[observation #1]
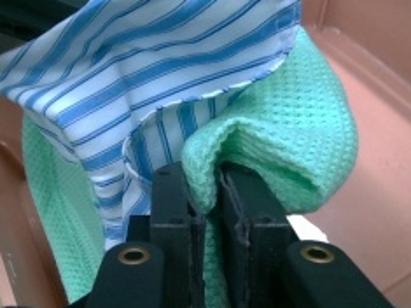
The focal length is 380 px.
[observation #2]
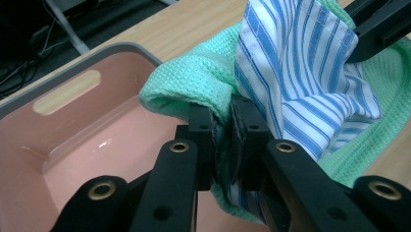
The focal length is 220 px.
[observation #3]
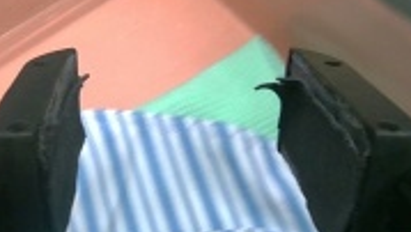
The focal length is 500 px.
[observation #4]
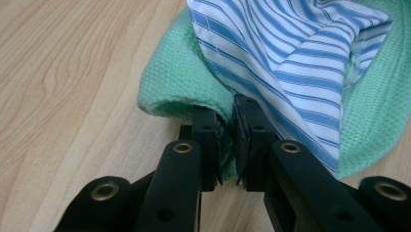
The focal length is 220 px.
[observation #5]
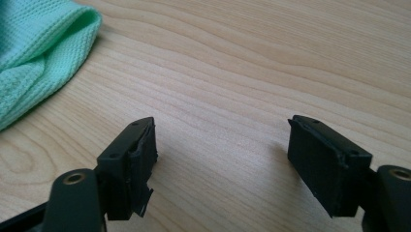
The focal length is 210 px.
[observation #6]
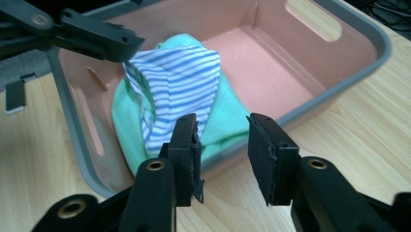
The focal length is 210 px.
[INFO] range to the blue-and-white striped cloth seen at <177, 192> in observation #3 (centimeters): 20.5
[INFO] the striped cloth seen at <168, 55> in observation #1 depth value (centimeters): 8.7
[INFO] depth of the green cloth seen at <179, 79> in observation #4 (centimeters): 9.5
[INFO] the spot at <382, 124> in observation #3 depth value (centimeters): 8.1
